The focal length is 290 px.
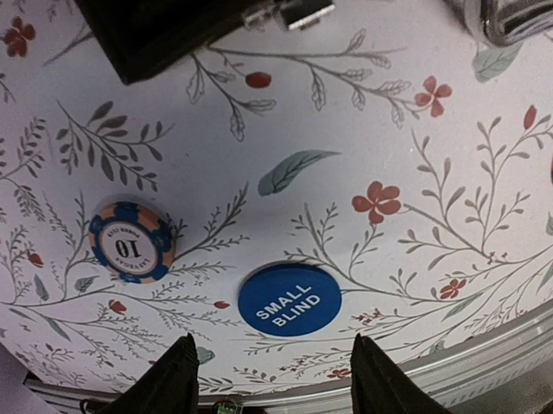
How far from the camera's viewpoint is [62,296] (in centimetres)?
14.0

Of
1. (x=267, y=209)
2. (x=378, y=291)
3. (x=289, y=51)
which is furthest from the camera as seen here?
(x=378, y=291)

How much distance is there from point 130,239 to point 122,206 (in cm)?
1.5

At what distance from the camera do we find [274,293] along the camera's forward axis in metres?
0.129

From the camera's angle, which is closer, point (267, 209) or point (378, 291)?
point (267, 209)

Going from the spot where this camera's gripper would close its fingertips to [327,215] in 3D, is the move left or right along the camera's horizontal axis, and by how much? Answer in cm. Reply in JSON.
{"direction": "right", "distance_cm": 2.1}

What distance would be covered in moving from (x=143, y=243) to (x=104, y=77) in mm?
67

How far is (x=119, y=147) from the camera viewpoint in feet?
0.327

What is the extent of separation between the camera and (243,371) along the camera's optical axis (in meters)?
0.168

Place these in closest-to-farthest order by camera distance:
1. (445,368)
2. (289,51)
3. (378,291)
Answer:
(289,51) → (378,291) → (445,368)

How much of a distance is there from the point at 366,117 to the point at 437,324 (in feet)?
0.445

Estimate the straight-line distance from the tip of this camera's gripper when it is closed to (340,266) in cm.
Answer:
4.9

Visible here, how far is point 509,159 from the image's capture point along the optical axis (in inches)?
3.98

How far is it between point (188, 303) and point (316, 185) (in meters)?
0.086

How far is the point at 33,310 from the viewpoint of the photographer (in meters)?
0.150

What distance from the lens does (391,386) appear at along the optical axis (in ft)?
0.199

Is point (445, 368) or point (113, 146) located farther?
point (445, 368)

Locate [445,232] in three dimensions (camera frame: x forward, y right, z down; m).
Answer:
(0.118, 0.078, 0.013)

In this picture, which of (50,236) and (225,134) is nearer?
(225,134)

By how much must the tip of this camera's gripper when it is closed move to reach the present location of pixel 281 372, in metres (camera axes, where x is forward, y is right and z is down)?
(0.075, 0.004, 0.057)

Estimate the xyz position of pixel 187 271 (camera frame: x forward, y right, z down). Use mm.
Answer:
(127, -39, 31)

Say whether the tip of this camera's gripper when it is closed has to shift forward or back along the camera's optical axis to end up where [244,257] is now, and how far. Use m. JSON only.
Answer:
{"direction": "forward", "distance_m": 0.029}

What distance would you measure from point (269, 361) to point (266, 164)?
0.410ft

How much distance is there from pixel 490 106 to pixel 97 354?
0.272 meters

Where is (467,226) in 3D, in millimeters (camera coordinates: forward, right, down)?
(117, 90, 11)

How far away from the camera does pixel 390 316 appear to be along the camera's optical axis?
0.472 ft

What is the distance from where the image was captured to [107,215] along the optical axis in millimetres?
106
